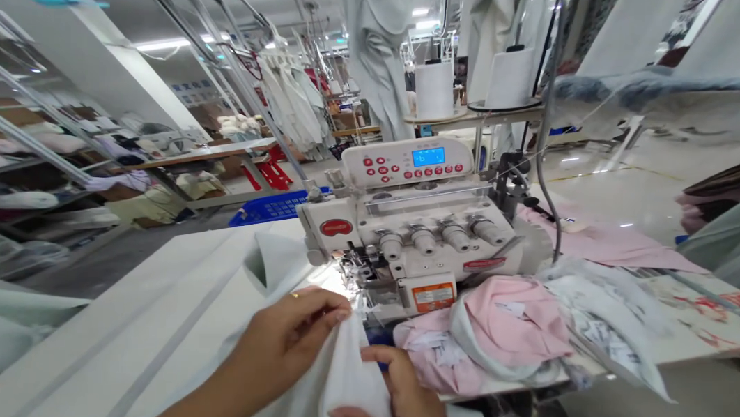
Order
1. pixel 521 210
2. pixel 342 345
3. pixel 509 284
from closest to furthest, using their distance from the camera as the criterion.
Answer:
pixel 342 345, pixel 509 284, pixel 521 210

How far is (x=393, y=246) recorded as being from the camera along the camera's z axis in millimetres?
208

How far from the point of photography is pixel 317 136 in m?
2.491

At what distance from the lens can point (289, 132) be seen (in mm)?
2649

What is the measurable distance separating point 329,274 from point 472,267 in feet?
0.620

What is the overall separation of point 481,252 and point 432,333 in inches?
5.97

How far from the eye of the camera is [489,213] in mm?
227

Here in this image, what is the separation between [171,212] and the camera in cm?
300.3

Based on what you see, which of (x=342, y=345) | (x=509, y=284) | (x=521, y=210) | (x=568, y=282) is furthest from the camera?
(x=521, y=210)

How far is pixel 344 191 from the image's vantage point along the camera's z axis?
25.3 cm

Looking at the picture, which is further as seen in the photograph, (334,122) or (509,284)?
(334,122)

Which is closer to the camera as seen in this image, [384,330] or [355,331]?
[355,331]

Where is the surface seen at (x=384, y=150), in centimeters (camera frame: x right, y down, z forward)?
(1.9, -8.9, 26.8)

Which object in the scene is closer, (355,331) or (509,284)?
(355,331)

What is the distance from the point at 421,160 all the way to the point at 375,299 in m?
0.241

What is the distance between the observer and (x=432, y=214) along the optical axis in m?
0.234

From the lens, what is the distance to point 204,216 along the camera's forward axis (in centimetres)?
304.6

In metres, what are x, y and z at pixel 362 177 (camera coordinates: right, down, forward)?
(-0.008, -0.050, 0.285)

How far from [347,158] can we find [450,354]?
321 millimetres

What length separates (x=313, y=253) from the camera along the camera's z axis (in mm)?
243

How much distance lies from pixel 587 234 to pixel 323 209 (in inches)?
19.95

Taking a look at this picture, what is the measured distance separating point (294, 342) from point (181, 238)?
748mm

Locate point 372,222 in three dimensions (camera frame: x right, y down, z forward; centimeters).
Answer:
(0.4, 2.0, 24.4)
